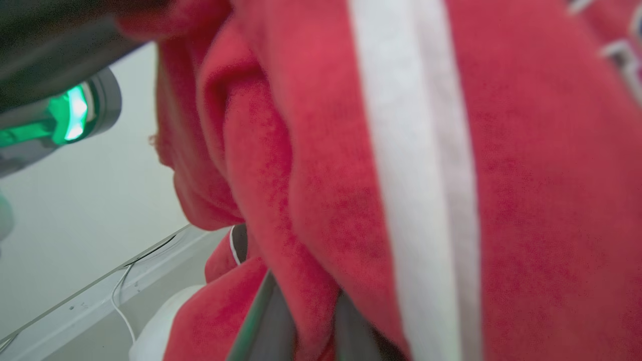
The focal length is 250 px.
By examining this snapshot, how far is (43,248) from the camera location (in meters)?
0.45

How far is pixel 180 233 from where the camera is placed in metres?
0.71
